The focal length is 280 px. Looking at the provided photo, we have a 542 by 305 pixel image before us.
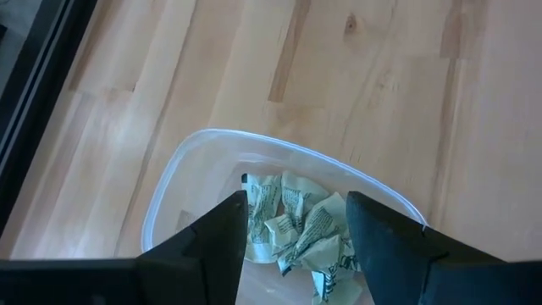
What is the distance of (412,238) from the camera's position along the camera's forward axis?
6.7cm

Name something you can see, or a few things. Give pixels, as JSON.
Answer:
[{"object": "clear container", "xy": [212, 161]}]

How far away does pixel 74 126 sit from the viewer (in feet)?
0.849

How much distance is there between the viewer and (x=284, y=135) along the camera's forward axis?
193 mm

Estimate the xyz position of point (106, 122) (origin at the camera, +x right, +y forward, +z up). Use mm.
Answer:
(-152, 248, 30)

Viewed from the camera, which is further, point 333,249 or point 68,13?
point 68,13

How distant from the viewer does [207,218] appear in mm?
80

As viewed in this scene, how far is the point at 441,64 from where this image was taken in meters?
0.174

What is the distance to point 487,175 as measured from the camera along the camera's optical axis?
0.500 feet

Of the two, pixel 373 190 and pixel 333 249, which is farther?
pixel 373 190

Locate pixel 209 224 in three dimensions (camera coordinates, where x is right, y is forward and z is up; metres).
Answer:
(-0.018, 0.075, -0.019)

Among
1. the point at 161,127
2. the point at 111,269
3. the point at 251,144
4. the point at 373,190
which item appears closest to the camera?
the point at 111,269

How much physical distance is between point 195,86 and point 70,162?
139mm

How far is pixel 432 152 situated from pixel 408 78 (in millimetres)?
51

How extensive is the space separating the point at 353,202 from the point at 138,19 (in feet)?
0.908

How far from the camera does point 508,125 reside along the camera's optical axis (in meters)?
0.155

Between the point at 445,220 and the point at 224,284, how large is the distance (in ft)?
0.447

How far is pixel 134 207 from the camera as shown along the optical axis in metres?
0.217
